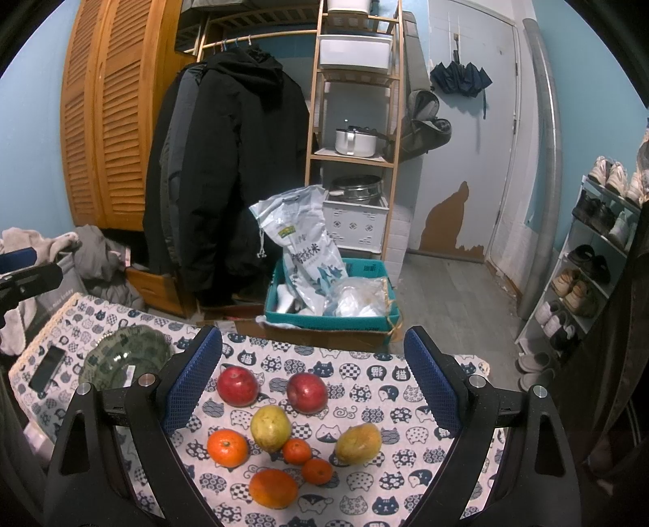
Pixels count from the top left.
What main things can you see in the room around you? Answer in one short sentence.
I can see fruit, a phone-like dark object and a green glass dish on a patterned cloth, plus a crate with bags, hanging jackets, a shelf unit, a shoe rack and a door.

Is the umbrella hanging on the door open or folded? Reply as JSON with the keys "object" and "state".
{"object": "umbrella", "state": "folded"}

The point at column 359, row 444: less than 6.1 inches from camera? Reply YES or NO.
NO

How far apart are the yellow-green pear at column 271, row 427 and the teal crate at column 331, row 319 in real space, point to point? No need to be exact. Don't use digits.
fourteen inches

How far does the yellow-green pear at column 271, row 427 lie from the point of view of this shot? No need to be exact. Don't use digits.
twelve inches

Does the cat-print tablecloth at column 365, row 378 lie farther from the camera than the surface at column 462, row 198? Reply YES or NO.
NO

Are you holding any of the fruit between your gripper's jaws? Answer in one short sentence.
No, none of the fruit is held between my jaws.

